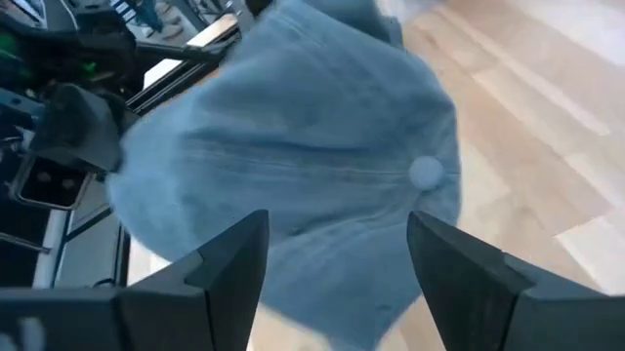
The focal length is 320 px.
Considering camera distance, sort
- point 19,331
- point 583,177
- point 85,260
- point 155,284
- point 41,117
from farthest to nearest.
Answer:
point 85,260 → point 583,177 → point 41,117 → point 155,284 → point 19,331

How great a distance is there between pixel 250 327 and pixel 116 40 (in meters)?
0.347

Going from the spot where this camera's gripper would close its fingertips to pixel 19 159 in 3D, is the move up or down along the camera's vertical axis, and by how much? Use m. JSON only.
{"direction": "up", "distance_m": 0.033}

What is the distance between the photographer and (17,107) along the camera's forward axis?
0.720ft

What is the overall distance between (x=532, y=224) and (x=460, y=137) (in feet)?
0.344

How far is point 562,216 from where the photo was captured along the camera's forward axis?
24.7 cm

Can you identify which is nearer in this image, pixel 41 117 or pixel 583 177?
pixel 41 117

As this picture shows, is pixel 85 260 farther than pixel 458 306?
Yes

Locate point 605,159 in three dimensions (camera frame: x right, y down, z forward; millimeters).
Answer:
(235, -14, 252)

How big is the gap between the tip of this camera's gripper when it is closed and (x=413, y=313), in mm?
195

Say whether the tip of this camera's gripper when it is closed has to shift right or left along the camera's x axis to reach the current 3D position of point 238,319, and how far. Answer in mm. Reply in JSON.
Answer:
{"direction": "left", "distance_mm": 28}

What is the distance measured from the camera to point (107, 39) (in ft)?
1.030

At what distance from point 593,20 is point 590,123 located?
123 mm

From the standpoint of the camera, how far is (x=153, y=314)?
0.137 feet

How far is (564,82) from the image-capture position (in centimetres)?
29.6

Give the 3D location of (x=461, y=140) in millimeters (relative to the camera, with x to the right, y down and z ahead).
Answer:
(149, -36, 316)

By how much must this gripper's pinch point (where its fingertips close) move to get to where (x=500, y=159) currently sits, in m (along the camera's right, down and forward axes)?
(0.163, -0.035, 0.181)

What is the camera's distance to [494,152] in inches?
11.63

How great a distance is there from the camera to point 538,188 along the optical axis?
0.264 metres

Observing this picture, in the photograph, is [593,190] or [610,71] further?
[610,71]

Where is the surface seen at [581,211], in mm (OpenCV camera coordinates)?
(208, 26, 243)

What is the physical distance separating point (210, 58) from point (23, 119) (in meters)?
0.445

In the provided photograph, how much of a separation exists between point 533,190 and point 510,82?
4.86 inches

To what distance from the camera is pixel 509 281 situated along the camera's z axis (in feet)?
0.204

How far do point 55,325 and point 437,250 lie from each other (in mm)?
81

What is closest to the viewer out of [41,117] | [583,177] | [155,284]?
[155,284]

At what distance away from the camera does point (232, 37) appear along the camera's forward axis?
63.0cm
